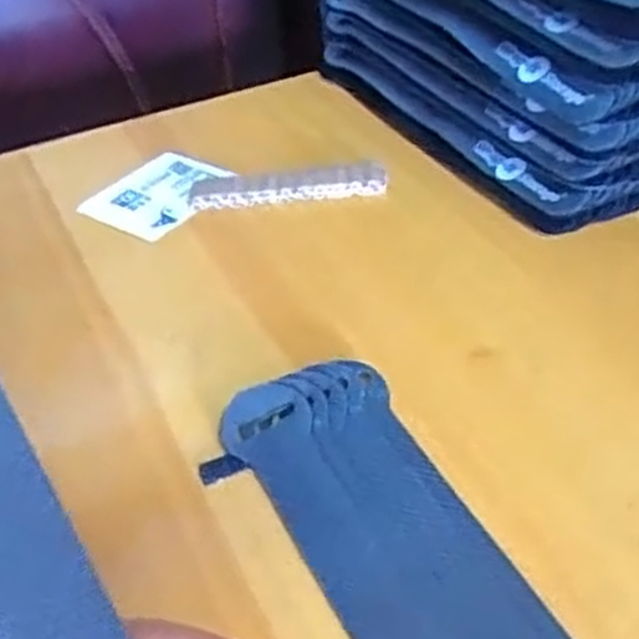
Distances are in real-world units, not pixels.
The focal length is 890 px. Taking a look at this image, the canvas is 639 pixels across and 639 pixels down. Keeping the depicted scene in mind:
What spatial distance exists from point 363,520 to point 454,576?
30 millimetres

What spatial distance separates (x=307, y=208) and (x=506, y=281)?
0.336 ft

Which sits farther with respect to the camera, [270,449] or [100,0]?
[100,0]

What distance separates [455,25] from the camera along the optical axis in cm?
38.7

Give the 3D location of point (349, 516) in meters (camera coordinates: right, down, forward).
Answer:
(0.009, 0.054, 0.250)

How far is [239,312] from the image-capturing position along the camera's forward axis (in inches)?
12.81

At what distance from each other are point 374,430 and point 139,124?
0.257m

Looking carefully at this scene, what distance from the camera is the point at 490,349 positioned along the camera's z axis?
305 mm

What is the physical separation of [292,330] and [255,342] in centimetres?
1.5

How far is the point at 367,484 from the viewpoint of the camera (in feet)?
0.844

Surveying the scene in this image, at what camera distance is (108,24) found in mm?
550

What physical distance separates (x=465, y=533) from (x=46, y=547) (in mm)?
119

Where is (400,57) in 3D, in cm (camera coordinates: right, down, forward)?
(4.0, -12.8, 42.8)

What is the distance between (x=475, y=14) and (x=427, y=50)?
1.38 inches

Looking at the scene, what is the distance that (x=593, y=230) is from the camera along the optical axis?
35.5 cm

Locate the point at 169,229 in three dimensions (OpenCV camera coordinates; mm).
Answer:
(-64, -39, 383)

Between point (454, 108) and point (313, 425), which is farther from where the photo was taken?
point (454, 108)

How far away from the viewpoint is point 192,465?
0.276 meters

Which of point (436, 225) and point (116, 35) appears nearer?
point (436, 225)

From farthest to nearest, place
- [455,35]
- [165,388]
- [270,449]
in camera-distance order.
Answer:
[455,35]
[165,388]
[270,449]

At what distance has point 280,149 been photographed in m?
0.432

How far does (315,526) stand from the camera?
0.822 feet

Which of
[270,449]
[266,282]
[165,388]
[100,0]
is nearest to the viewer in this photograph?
[270,449]
